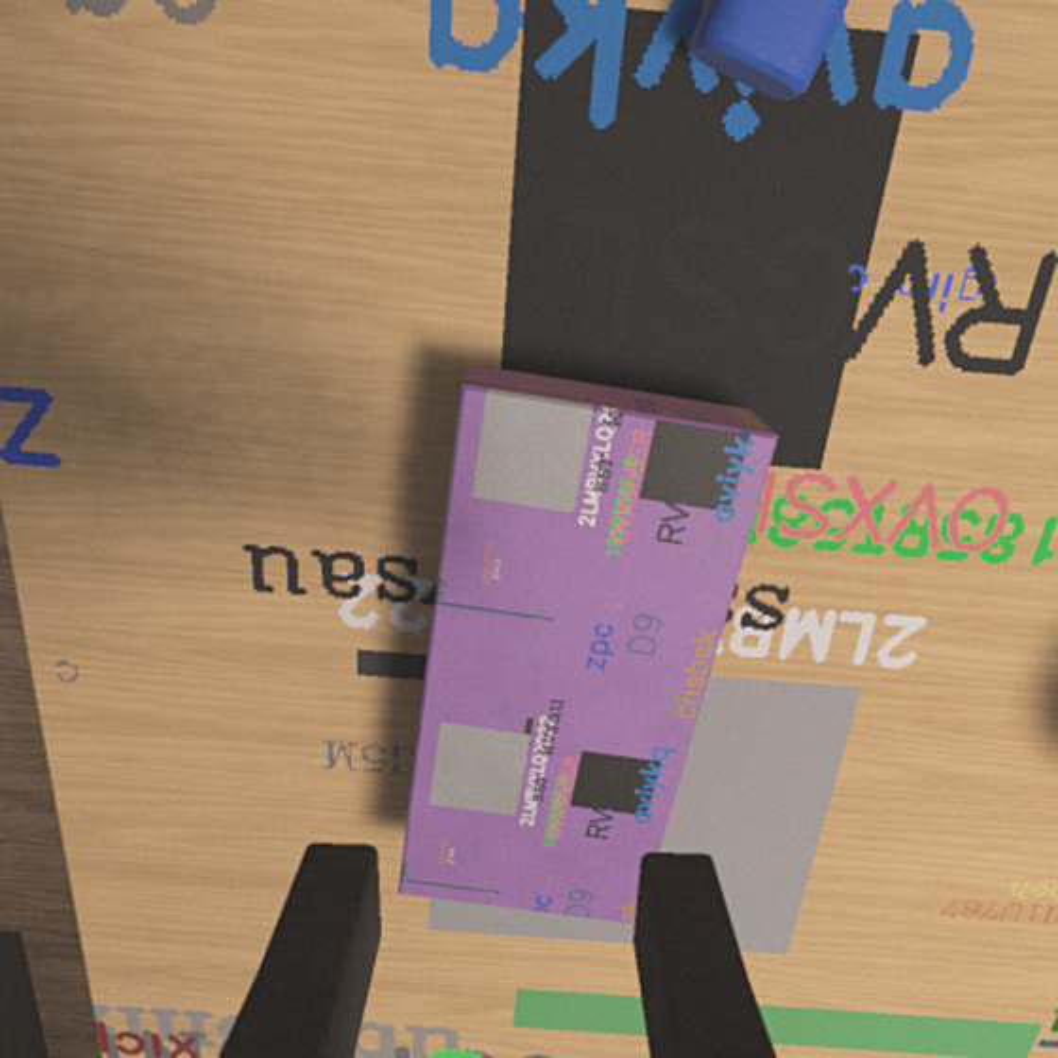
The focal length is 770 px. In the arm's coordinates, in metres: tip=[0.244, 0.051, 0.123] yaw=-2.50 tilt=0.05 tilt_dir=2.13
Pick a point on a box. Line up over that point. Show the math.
Box: at (573, 635)
Spot straight below the gripper: (521, 610)
Error right in the picture ≈ 0.012 m
Error up in the picture ≈ -0.005 m
Picture right, in the arm's axes = (cos(yaw), sin(yaw)) = (cos(-2.50), sin(-2.50)) = (-0.801, -0.598)
Picture up, in the arm's axes = (-sin(yaw), cos(yaw)) = (0.598, -0.801)
Move = error right · picture right + error up · picture up = 0.012 · (-0.801, -0.598) + (-0.005) · (0.598, -0.801) = (-0.013, -0.003) m
Target = tip + move = (0.244, 0.051) + (-0.013, -0.003) = (0.231, 0.048) m
Distance to move = √((-0.013)² + (-0.003)²) = 0.013 m
Already lined up (within 0.02 m)? 0.013 < 0.02, so yes
